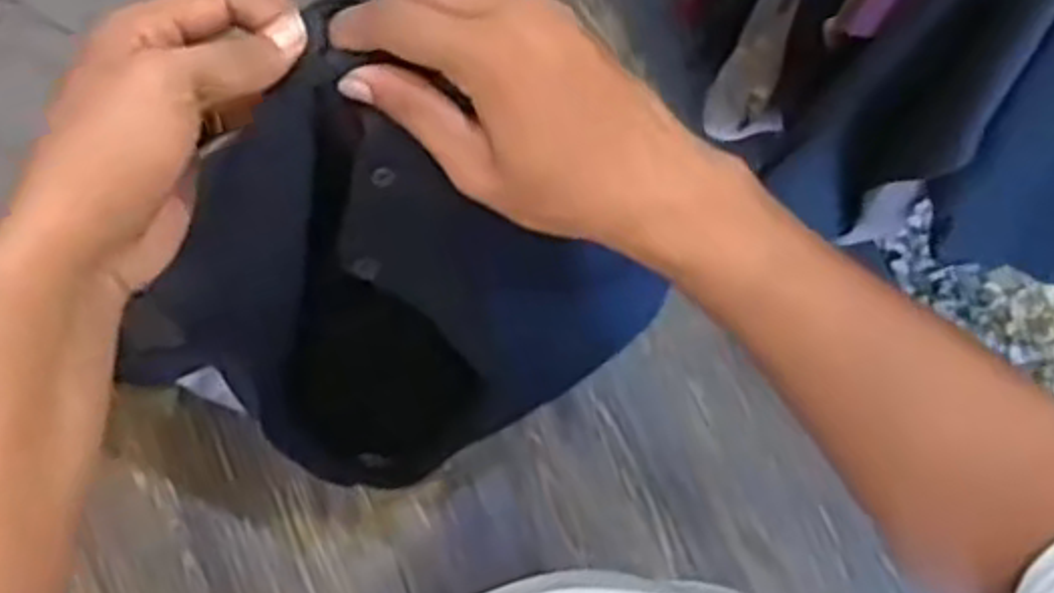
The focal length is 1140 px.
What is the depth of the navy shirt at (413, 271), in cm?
54.2
